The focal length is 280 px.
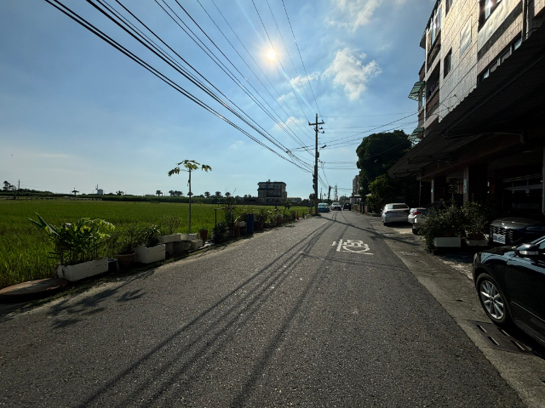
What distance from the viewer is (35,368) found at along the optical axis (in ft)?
8.75

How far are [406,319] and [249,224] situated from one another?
454 inches

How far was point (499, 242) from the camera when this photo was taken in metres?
7.30

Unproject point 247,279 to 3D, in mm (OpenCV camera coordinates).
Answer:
(-517, 1550, 5840)

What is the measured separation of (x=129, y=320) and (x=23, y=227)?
43.3 feet

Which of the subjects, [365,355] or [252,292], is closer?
[365,355]

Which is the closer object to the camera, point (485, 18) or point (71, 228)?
point (71, 228)

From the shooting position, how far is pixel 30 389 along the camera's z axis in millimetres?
2355

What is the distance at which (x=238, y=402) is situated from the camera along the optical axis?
7.11 feet

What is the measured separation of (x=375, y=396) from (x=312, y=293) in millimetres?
2620

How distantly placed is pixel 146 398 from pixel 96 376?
64 centimetres

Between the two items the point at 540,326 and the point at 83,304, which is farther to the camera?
the point at 83,304

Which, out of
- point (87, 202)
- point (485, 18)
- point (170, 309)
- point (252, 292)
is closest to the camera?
point (170, 309)

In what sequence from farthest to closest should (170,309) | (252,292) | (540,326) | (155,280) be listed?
(155,280), (252,292), (170,309), (540,326)

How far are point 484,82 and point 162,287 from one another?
7419 millimetres

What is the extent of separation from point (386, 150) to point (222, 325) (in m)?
43.5

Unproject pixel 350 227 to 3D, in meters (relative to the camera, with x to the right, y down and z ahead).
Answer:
(5.03, 1.51, 18.31)

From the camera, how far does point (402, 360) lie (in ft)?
9.02

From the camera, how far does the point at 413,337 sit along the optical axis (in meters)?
3.26

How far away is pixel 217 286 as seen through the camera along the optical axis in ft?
17.3

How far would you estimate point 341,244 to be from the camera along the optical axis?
35.3 feet

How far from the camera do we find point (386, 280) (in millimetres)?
5719

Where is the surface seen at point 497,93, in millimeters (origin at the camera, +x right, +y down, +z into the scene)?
(4825, -2362, 6082)
